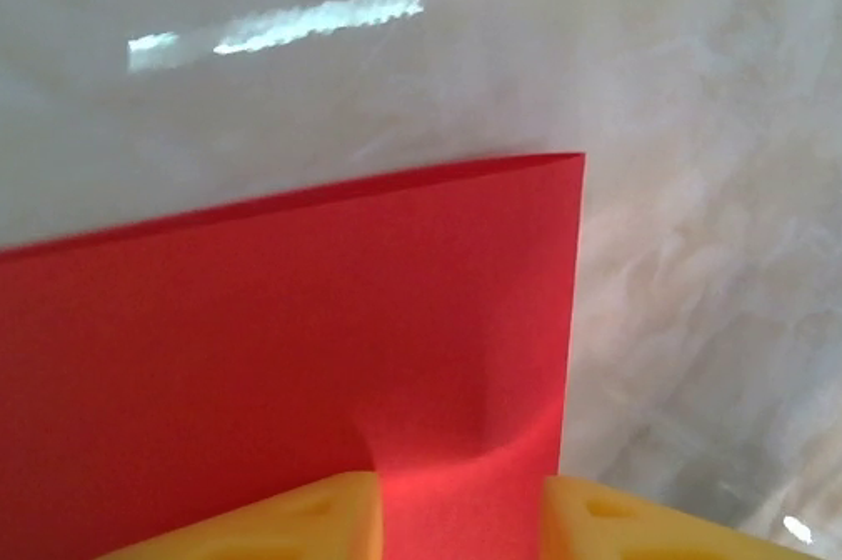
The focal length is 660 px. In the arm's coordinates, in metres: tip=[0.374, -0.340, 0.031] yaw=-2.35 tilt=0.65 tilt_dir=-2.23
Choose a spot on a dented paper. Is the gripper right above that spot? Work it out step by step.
Dented paper: at (267, 344)
Going straight down, the gripper lands at: (445, 489)
Error right in the image ≈ -0.022 m
Error up in the image ≈ 0.031 m
Image right, in the arm's axes = (cos(yaw), sin(yaw)) = (cos(-2.35), sin(-2.35)) = (-0.703, -0.711)
Image up, in the arm's axes = (-sin(yaw), cos(yaw)) = (0.711, -0.703)
Move = error right × image right + error up × image up = -0.022 × (-0.703, -0.711) + 0.031 × (0.711, -0.703) = (0.038, -0.006) m
New position = tip + move = (0.374, -0.340) + (0.038, -0.006) = (0.412, -0.346) m
Distance to move = √(0.038² + (-0.006)²) = 0.038 m
Lined up (within 0.02 m)? 0.038 ≥ 0.02, so no
